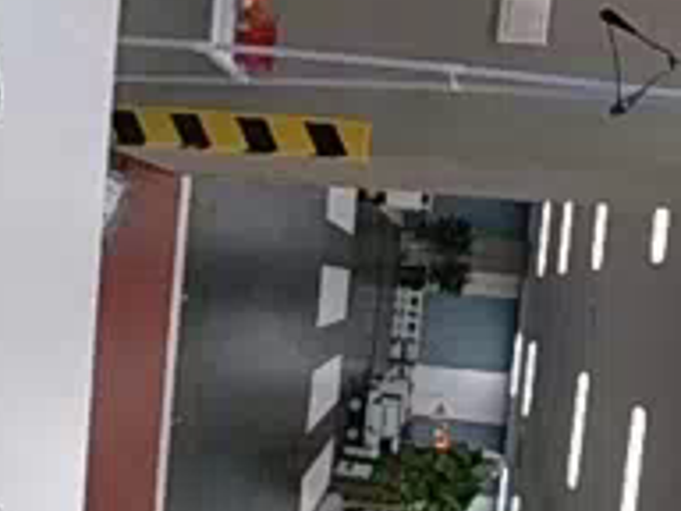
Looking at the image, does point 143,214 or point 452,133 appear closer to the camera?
point 452,133

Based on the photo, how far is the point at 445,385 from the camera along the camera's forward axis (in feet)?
43.361

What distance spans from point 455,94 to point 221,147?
0.635 m

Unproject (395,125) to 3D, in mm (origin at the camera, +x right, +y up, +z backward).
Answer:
(139, 330, -2014)

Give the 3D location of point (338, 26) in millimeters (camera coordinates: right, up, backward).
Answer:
(-7, 592, -2044)

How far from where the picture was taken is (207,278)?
346.2cm

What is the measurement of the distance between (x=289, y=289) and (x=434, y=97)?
10.973ft

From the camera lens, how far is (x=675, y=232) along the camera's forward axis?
5711 millimetres

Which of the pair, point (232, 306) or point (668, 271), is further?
point (668, 271)

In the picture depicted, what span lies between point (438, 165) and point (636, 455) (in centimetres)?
454.1

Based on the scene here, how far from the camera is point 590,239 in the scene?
28.360 ft

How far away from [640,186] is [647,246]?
4410mm

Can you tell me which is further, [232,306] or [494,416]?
[494,416]

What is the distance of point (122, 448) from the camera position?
8.774ft

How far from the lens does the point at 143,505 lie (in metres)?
2.876

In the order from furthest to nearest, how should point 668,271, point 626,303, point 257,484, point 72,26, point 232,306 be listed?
1. point 626,303
2. point 668,271
3. point 257,484
4. point 232,306
5. point 72,26

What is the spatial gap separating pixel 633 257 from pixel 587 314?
1.664 m

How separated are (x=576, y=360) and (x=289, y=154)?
721.4cm

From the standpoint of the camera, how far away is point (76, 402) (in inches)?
18.36

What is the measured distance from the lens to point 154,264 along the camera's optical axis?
279.2 centimetres

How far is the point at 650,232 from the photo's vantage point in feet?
20.769

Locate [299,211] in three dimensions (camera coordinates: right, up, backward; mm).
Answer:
(-290, 301, -5386)

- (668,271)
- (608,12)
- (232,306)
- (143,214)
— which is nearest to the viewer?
(608,12)
